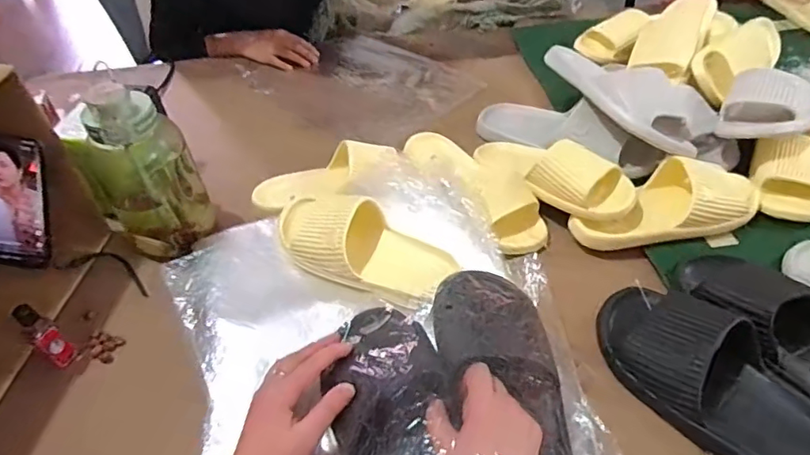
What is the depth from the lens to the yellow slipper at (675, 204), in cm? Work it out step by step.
Opposite edges: (568, 221), (758, 191)
Actual span parallel to the image plane ≈ 24.8 cm
Span in pixels = √((758 − 568)² + (221 − 191)²) = 192 px
Focal length ≈ 550 px
Depth = focal length × actual span / span in pixels = 550 × 24.8 / 192 = 71.0 cm
